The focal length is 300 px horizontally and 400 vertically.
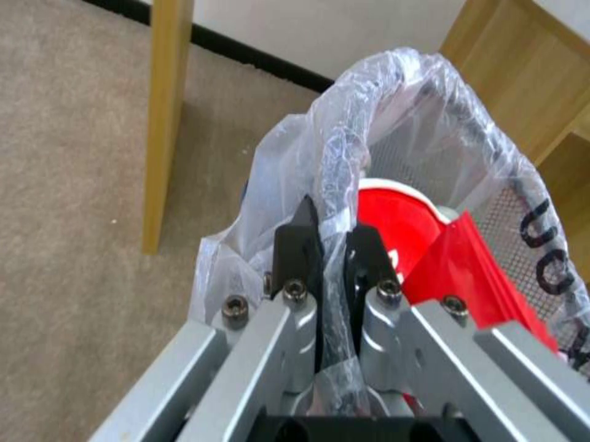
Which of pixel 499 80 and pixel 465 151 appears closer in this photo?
pixel 465 151

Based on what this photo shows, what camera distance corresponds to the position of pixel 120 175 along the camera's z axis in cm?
58.9

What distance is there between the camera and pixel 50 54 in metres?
0.682

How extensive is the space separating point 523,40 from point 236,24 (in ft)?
2.423

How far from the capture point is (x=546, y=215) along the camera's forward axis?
0.651 feet

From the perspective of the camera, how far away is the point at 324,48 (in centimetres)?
100.0

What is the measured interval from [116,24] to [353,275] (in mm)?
1003

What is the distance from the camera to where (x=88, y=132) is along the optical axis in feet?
2.012

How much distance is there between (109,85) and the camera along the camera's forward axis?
2.320 feet

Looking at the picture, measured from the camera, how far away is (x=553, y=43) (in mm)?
542

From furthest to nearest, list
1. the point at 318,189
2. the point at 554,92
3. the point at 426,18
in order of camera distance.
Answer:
the point at 426,18, the point at 554,92, the point at 318,189

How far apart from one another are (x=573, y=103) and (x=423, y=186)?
1.610ft

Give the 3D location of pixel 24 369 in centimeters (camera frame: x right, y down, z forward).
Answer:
(-34.8, 14.2, 38.3)

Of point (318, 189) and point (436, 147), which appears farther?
point (436, 147)

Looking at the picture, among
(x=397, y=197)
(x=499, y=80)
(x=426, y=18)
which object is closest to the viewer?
(x=397, y=197)

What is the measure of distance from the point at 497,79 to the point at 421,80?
623 millimetres

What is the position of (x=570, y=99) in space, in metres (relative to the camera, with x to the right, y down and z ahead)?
(0.467, -0.157, 0.509)

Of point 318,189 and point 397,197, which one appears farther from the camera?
point 397,197

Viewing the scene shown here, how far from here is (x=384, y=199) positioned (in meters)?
0.164

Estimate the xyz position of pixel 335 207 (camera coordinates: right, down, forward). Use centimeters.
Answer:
(1.5, -0.4, 11.7)

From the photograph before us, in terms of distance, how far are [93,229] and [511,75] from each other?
82.3 centimetres

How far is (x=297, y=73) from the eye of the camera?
1.034 meters

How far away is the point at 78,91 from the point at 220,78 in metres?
0.365
